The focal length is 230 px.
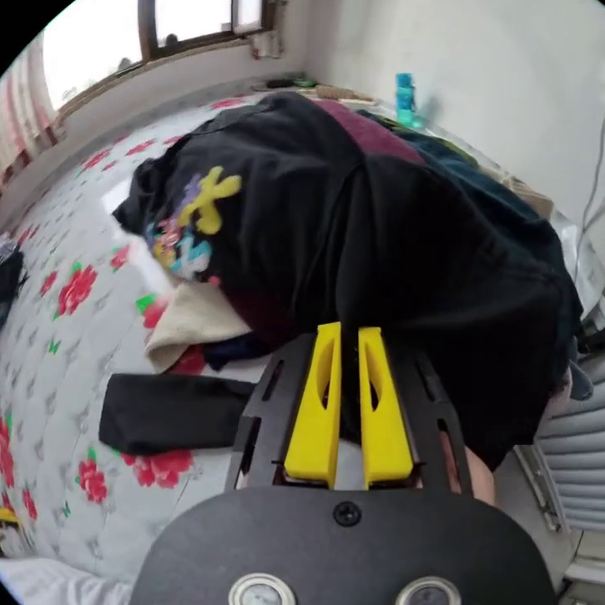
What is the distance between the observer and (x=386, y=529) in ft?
0.107

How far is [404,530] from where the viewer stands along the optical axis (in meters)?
0.031

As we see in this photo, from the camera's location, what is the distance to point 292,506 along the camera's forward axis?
4.1cm

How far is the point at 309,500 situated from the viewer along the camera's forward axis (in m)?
0.042

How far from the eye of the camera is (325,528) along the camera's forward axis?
0.116 ft

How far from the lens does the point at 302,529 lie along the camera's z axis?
0.118 ft
